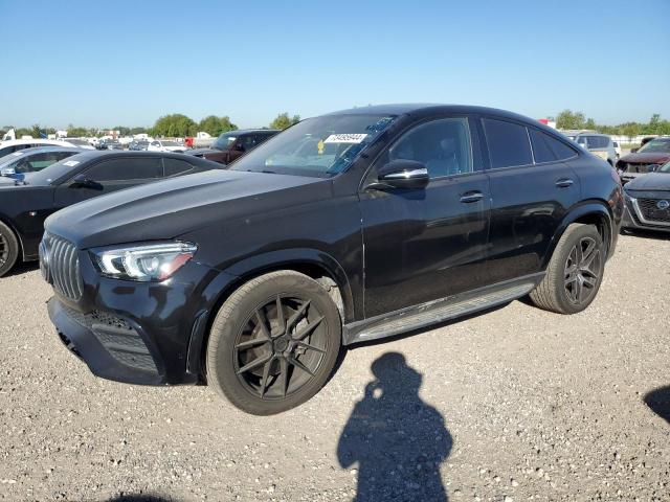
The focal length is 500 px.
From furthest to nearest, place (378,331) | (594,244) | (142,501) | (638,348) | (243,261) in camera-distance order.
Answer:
(594,244)
(638,348)
(378,331)
(243,261)
(142,501)

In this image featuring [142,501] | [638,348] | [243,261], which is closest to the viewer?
[142,501]

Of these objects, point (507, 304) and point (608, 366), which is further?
point (507, 304)

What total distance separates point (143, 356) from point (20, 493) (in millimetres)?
773

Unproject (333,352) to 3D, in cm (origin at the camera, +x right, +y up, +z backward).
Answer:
(-1, -62, -304)

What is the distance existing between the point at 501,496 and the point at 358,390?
114cm

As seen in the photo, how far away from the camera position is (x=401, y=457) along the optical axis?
2543mm

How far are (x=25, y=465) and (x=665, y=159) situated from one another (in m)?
13.3

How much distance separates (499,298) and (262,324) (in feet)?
6.27

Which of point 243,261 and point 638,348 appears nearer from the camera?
point 243,261

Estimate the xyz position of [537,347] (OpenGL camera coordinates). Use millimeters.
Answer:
(1529, -731, -3799)

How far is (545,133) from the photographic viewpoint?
429 centimetres

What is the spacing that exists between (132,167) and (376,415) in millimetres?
5264

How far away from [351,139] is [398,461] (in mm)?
2042

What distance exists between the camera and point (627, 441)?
2641 mm

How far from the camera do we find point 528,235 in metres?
3.86

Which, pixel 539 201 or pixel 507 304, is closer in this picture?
pixel 539 201

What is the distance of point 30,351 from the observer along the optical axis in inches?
147

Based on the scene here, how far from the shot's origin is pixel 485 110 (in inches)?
154

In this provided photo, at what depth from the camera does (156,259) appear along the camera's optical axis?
2.52 meters

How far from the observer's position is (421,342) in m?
3.87

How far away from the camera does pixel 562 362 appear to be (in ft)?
11.7

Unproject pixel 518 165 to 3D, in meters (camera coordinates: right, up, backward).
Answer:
(1.43, 0.66, -3.92)
